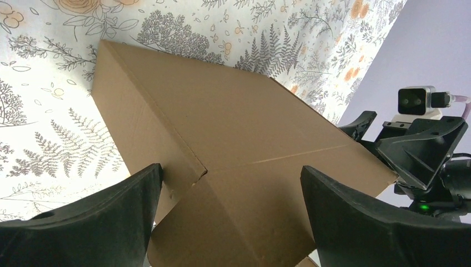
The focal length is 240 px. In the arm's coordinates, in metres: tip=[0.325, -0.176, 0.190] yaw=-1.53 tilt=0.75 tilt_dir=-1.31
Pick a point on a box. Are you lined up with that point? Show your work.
Box: at (201, 117)
Where the gripper would land if it went straight down: (233, 166)
Error right in the picture ≈ 0.009 m, ignoring height (the point only appears left of the landing spot because of the viewpoint)
Error up in the picture ≈ 0.008 m
Picture right, in the arm's axes = (cos(yaw), sin(yaw)) = (cos(-1.53), sin(-1.53)) = (0.041, -0.999)
Picture up, in the arm's axes = (-sin(yaw), cos(yaw)) = (0.999, 0.041)
Move = error right × picture right + error up × picture up = 0.009 × (0.041, -0.999) + 0.008 × (0.999, 0.041) = (0.008, -0.009) m
Target = tip + move = (0.325, -0.176) + (0.008, -0.009) = (0.333, -0.185) m
Distance to move = √(0.008² + (-0.009)²) = 0.012 m
Lined up (within 0.02 m)? 0.012 < 0.02, so yes
